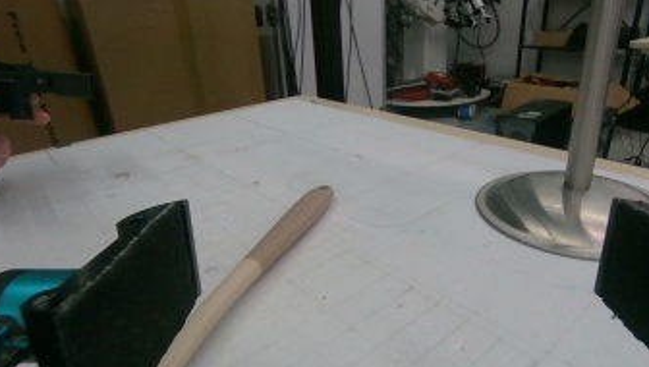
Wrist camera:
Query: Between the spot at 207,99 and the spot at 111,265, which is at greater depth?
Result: the spot at 207,99
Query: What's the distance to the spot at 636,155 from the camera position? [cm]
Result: around 208 centimetres
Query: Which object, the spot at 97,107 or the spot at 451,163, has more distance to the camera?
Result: the spot at 97,107
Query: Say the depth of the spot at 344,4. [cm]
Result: around 160 centimetres
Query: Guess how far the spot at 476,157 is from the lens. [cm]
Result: around 43 centimetres
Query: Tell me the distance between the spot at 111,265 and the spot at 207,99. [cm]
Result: around 208 centimetres
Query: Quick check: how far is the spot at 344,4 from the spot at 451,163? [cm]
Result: around 134 centimetres
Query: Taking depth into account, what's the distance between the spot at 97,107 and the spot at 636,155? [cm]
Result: around 257 centimetres
